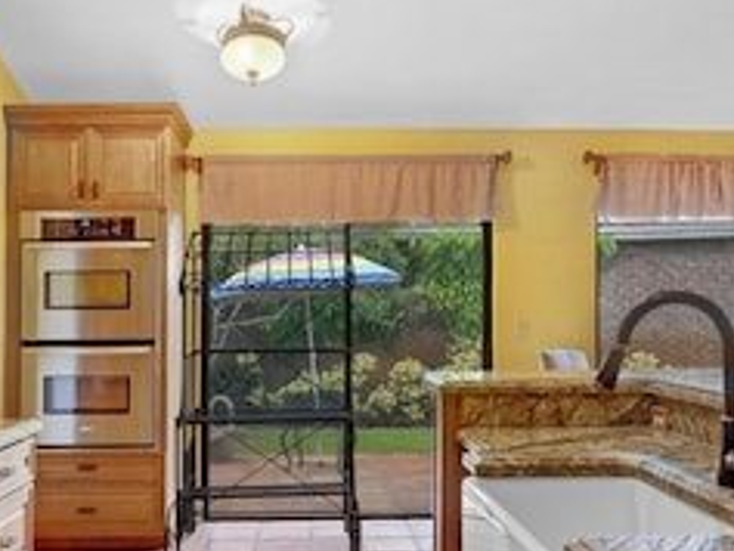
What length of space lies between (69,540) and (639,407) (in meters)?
3.11

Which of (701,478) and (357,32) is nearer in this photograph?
(701,478)

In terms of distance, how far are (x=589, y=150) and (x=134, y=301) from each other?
308 cm

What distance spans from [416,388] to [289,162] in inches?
68.7

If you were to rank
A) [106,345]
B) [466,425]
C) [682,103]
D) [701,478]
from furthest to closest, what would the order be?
[682,103] → [106,345] → [466,425] → [701,478]

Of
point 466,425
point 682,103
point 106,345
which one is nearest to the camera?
point 466,425

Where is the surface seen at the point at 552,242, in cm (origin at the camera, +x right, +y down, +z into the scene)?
(119, -19, 538)

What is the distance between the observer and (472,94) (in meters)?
4.97

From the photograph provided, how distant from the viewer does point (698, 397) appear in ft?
7.25

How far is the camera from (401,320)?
542 cm

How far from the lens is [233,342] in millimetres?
5222

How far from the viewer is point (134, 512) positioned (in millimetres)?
4215

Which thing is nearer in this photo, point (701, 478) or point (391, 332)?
point (701, 478)

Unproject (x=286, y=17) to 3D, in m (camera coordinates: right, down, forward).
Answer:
(-0.42, -1.28, 4.10)

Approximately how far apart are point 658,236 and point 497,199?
3.79 ft

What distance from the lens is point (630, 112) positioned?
526cm

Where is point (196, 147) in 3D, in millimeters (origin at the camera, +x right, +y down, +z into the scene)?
(-1107, -808, 5165)

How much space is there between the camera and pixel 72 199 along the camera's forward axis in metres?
4.37

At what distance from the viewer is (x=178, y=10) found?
3.99 metres

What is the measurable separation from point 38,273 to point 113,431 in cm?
94

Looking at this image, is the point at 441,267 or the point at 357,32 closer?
the point at 357,32

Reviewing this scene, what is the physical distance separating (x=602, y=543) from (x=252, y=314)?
163 inches

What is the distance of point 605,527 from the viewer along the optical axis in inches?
80.0
